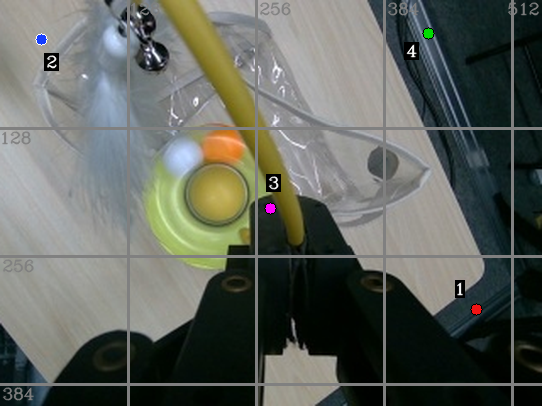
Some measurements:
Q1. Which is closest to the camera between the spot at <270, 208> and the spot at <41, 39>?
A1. Going with the spot at <270, 208>.

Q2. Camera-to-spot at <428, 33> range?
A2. Somewhere near 125cm.

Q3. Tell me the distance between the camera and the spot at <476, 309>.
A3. Somewhere near 143cm.

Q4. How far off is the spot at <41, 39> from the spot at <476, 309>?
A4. Around 158cm.

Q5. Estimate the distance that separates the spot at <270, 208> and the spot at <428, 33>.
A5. About 137cm.

